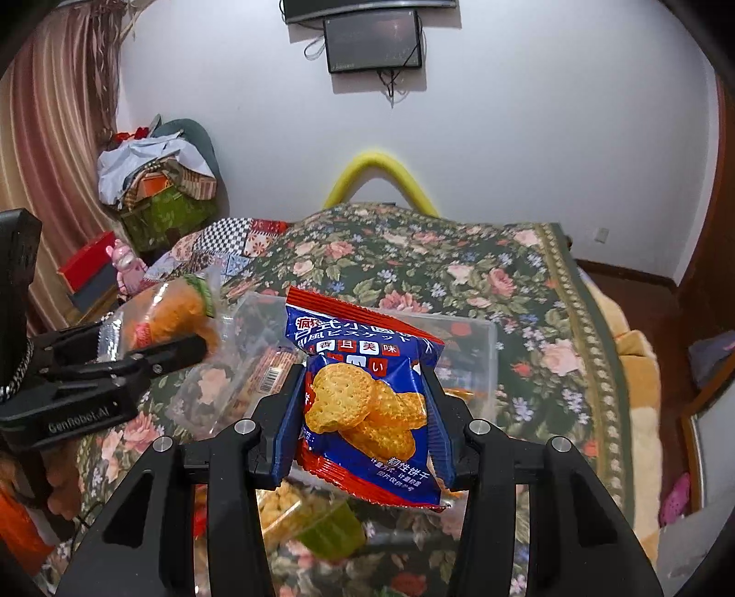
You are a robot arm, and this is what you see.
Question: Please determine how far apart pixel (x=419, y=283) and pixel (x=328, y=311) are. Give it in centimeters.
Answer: 27.7 centimeters.

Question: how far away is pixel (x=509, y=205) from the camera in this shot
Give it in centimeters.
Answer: 119.7 centimeters.

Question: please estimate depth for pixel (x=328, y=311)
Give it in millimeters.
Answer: 140 millimeters.

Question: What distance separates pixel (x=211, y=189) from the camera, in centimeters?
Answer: 129.6 centimeters.

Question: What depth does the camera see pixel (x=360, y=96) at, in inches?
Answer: 40.2 inches.

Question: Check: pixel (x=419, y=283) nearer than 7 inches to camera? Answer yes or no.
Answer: No.

